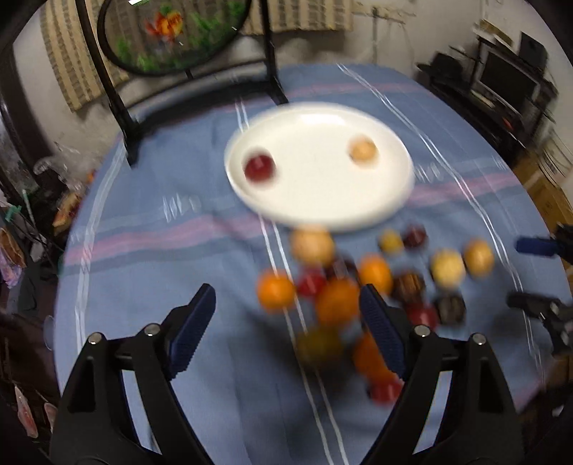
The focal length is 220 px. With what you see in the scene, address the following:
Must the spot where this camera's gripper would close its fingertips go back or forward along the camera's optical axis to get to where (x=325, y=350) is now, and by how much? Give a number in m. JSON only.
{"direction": "forward", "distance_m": 0.023}

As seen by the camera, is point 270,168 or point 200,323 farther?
point 270,168

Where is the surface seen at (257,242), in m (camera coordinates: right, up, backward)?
(-0.033, -0.018, -0.247)

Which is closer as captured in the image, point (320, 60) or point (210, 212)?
point (210, 212)

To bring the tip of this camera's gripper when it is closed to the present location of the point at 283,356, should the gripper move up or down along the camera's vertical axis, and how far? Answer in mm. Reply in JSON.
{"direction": "down", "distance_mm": 85}

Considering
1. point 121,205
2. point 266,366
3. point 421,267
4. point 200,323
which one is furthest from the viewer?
point 121,205

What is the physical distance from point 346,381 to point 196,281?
0.185 metres

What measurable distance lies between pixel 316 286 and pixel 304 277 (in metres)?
0.014

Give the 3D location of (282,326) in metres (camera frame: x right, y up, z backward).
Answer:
(-0.004, -0.095, -0.196)

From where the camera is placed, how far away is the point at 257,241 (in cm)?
24.8

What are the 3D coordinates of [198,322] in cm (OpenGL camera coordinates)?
(-4.0, -4.4, -8.8)

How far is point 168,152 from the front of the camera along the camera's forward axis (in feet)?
1.171

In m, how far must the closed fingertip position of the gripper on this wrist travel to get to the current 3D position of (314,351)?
0.072

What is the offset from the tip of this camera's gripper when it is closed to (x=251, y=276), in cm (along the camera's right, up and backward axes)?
(-3.6, -1.7, -9.4)

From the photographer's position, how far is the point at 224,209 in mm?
275

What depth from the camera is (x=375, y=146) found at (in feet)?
0.908

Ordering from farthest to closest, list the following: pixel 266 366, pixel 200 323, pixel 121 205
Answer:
pixel 121 205, pixel 266 366, pixel 200 323

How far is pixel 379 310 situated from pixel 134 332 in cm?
25.6

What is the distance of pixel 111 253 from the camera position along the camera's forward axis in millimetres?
243

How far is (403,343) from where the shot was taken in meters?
0.065

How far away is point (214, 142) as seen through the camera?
35.3 centimetres

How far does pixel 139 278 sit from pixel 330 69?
0.648 m

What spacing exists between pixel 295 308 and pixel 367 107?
396 mm

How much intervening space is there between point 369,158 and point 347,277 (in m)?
0.171

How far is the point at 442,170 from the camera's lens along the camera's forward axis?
0.282 metres

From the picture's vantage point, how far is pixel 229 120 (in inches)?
15.62

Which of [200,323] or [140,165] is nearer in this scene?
[200,323]
